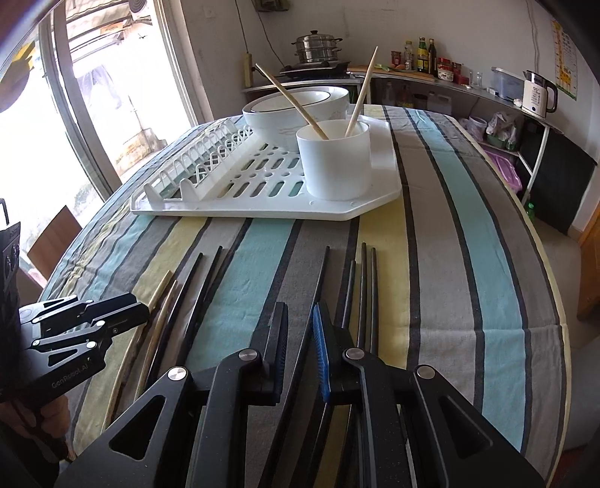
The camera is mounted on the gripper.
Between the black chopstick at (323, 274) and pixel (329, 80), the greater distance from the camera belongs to pixel (329, 80).
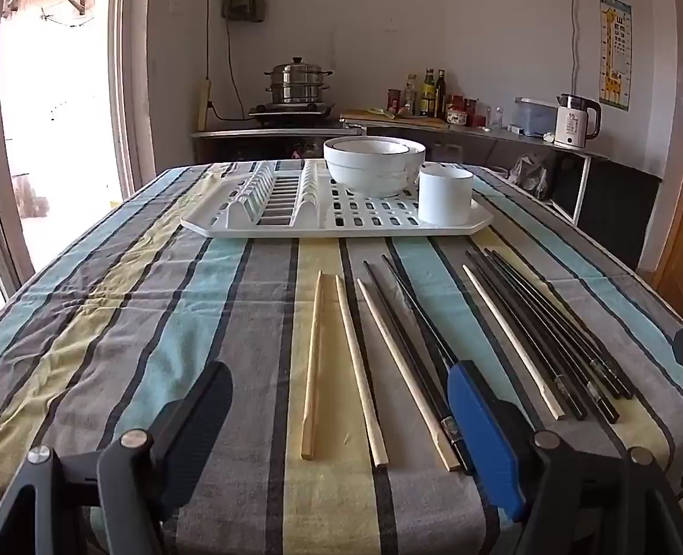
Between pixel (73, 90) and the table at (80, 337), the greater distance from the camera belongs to pixel (73, 90).
